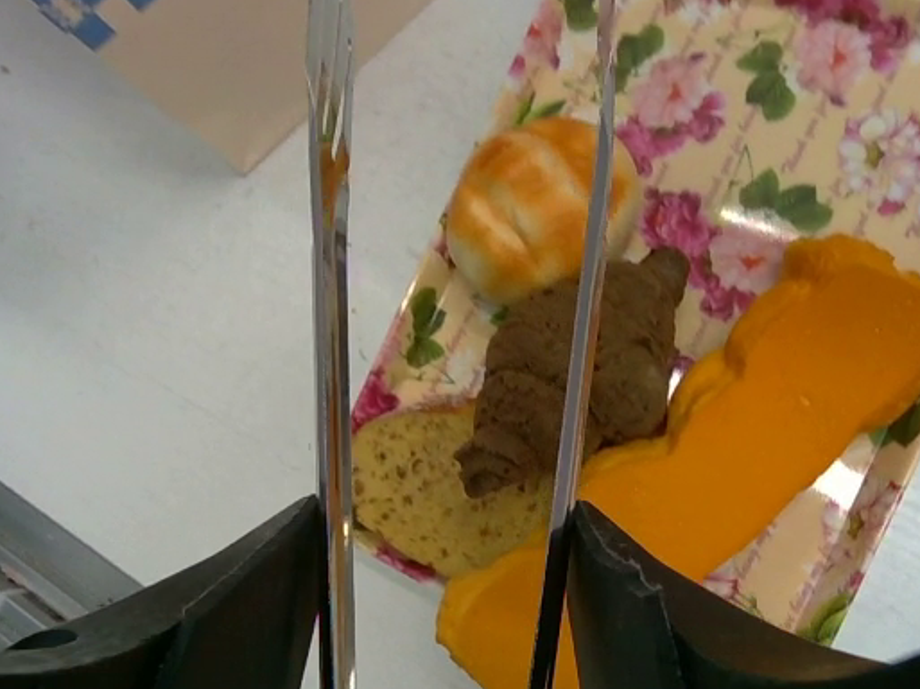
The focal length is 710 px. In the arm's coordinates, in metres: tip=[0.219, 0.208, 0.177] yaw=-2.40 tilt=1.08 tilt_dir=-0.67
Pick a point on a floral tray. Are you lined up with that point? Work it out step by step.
Floral tray: at (877, 119)
Where the gripper would land if lowered straight down: (544, 534)
Gap right in the picture ≈ 0.132 m
Gap up in the picture ≈ 0.168 m
Picture right, in the arm's axes = (cos(yaw), sin(yaw)) = (cos(-2.40), sin(-2.40)) = (-0.737, -0.675)
Picture up, in the arm's axes = (-sin(yaw), cos(yaw)) = (0.675, -0.737)
Move = gap right × picture right + gap up × picture up = 0.132 × (-0.737, -0.675) + 0.168 × (0.675, -0.737) = (0.016, -0.213) m
New position = tip + move = (0.219, 0.208) + (0.016, -0.213) = (0.235, -0.005) m
Distance to move = √(0.016² + (-0.213)²) = 0.214 m
Lined up (within 0.02 m)? 0.214 ≥ 0.02, so no
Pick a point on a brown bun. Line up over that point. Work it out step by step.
Brown bun: at (519, 205)
Where the gripper would land if lowered straight down: (544, 534)
Gap right in the picture ≈ -0.007 m
Gap up in the picture ≈ 0.123 m
Picture right, in the arm's axes = (cos(yaw), sin(yaw)) = (cos(-2.40), sin(-2.40)) = (-0.737, -0.675)
Picture up, in the arm's axes = (-sin(yaw), cos(yaw)) = (0.675, -0.737)
Move = gap right × picture right + gap up × picture up = -0.007 × (-0.737, -0.675) + 0.123 × (0.675, -0.737) = (0.088, -0.086) m
New position = tip + move = (0.219, 0.208) + (0.088, -0.086) = (0.307, 0.122) m
Distance to move = √(0.088² + (-0.086)²) = 0.123 m
Lined up already (within 0.02 m)? 0.123 ≥ 0.02, so no
